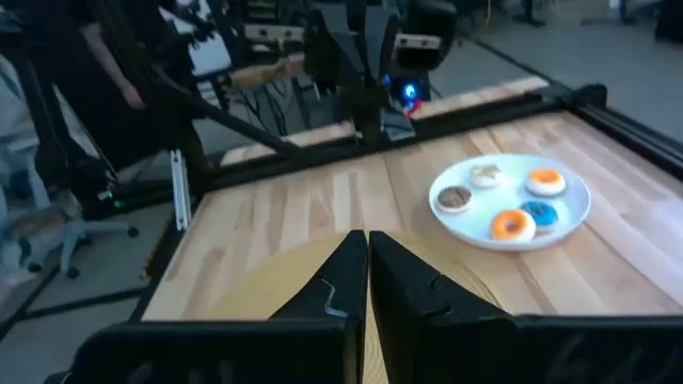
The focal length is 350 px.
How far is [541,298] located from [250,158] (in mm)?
603

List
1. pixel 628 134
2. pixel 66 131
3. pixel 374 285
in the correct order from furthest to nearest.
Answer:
pixel 66 131 → pixel 628 134 → pixel 374 285

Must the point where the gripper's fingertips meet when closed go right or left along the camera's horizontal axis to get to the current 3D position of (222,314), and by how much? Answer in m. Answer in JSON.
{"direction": "left", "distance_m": 0.158}

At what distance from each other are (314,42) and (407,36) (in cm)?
8.4

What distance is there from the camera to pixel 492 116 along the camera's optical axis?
2.184 feet

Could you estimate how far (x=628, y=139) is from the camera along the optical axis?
51.0 centimetres

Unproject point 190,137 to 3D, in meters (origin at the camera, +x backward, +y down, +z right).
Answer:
(-0.665, -0.102, -0.285)

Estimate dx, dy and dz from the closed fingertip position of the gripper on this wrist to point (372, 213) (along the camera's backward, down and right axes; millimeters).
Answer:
(-423, 18, 41)

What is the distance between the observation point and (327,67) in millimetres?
285

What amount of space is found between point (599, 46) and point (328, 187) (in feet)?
12.11

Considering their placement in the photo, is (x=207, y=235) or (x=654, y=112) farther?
(x=654, y=112)

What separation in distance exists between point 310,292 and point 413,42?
0.954 feet

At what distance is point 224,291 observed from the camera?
471 mm

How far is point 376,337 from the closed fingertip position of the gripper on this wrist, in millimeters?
289

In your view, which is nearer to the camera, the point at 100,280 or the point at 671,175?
the point at 671,175

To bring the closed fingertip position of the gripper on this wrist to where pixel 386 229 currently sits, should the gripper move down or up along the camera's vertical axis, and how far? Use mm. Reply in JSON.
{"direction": "down", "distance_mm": 38}

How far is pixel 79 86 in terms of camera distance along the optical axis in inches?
105.26

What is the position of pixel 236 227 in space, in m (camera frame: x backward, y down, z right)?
(-0.592, 0.064, -0.175)

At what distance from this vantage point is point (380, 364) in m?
0.34

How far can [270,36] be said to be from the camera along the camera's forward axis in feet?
0.92

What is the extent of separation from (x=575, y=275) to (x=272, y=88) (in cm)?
153.7

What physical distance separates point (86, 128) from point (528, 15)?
506.6 centimetres

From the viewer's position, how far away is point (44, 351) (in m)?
1.64

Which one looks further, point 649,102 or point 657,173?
point 649,102

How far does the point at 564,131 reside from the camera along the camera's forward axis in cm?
58.8

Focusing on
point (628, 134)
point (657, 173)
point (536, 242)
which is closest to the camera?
point (536, 242)

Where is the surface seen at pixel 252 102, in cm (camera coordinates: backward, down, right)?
(-178.5, -44.8, -44.6)
